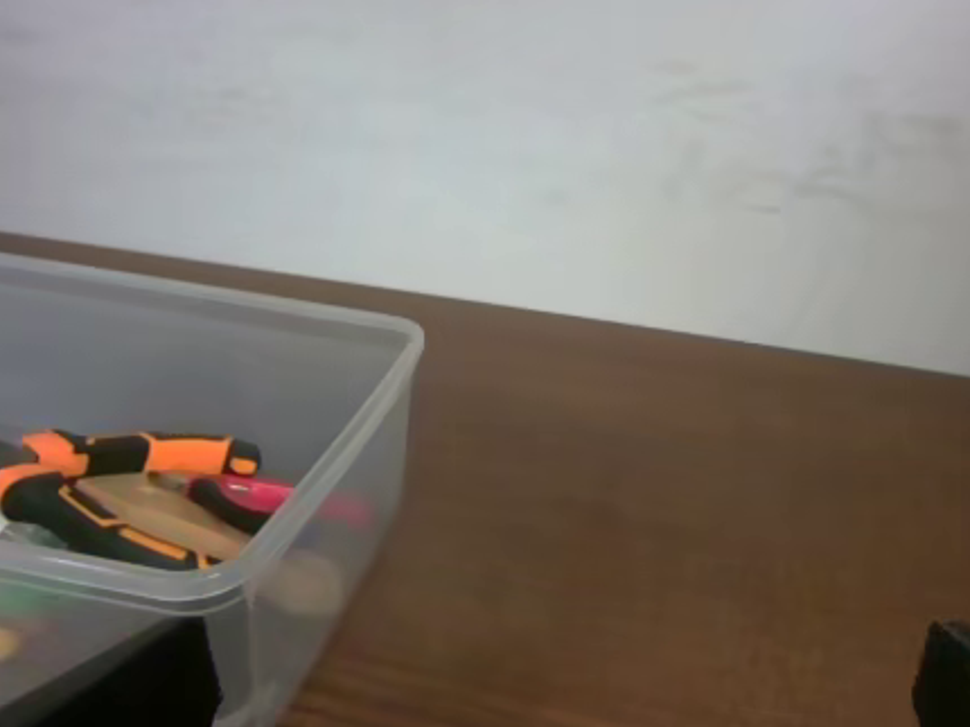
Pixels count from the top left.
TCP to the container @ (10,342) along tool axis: 29.0 cm
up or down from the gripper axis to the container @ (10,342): down
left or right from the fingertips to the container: left
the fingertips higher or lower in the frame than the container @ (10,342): lower
